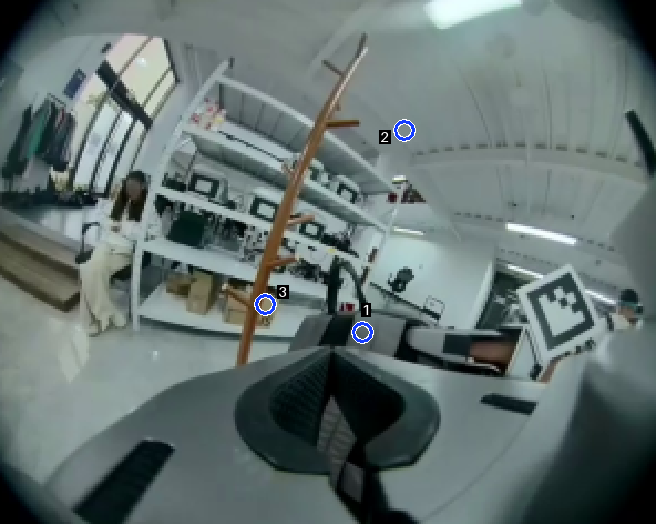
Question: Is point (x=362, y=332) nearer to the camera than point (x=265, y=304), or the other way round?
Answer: point (x=362, y=332)

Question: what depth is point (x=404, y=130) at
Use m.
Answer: 1.85 metres

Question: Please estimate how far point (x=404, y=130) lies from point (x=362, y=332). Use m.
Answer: 2.71 metres

